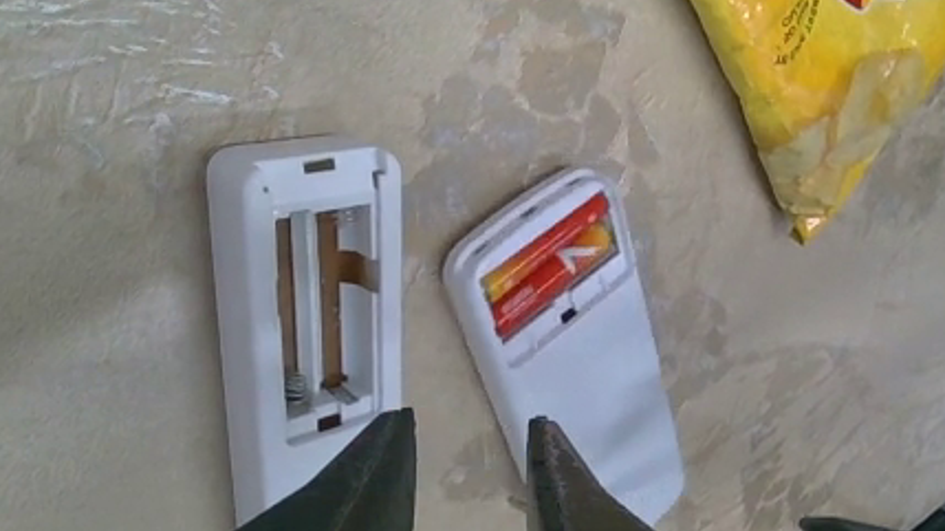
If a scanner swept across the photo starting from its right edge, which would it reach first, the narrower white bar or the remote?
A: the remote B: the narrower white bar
A
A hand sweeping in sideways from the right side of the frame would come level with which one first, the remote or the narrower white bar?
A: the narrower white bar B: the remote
B
